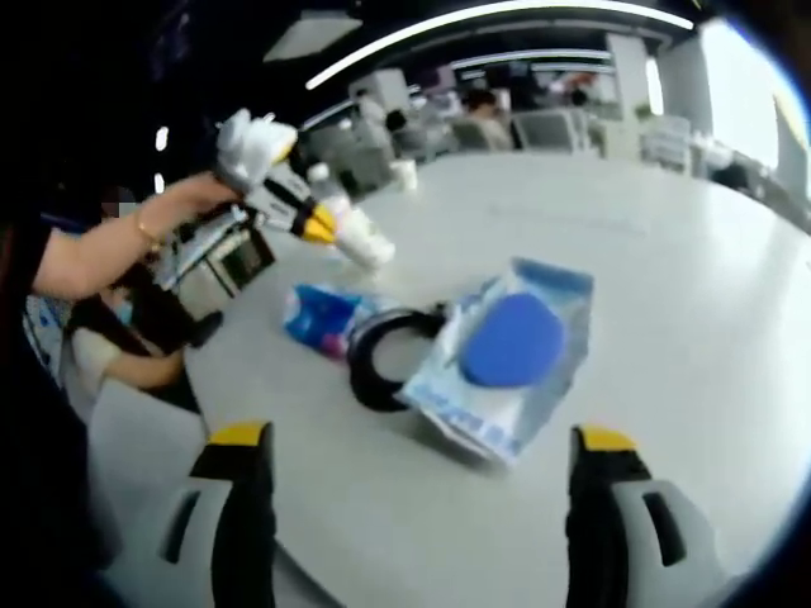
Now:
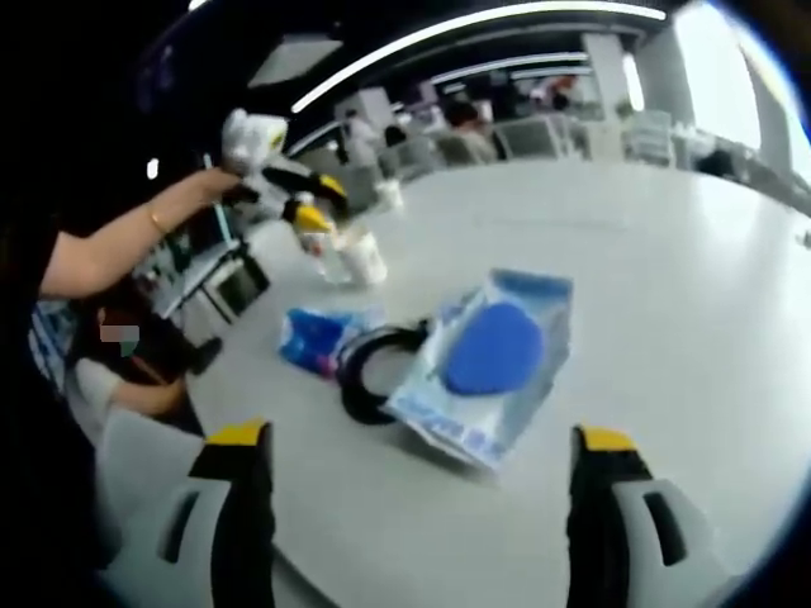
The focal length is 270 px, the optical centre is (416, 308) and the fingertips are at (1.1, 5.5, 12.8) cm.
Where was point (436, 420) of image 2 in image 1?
[453, 411]
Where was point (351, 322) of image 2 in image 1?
[363, 302]
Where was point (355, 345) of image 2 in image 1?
[367, 326]
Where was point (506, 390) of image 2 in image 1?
[525, 384]
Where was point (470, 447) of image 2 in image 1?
[489, 442]
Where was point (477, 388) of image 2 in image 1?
[496, 380]
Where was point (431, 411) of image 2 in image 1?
[448, 401]
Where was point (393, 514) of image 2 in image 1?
[401, 508]
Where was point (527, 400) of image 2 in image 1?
[546, 396]
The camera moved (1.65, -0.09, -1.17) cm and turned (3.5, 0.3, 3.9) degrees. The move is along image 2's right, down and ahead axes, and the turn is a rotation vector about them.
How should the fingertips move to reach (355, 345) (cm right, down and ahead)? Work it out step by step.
Match in image 1: (367, 326)
Lens distortion: too large to triangulate
Depth: about 28.9 cm
Right of the camera: about -6.7 cm
Down from the camera: about 4.0 cm
From the fingertips = (right, down, depth) - fingertips = (-6.7, 4.0, 28.9) - (1.1, 5.5, 12.8) = (-7.8, -1.5, 16.1) cm
If I closed now, would that point be between the fingertips? no
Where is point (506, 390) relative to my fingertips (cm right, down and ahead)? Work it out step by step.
Match in image 1: (525, 384)
Lens distortion: too large to triangulate
Depth: about 20.2 cm
Right of the camera: about 7.2 cm
Down from the camera: about 6.6 cm
From the fingertips = (right, down, depth) - fingertips = (7.2, 6.6, 20.2) - (1.1, 5.5, 12.8) = (6.1, 1.1, 7.4) cm
If I closed now, would that point be between the fingertips? no
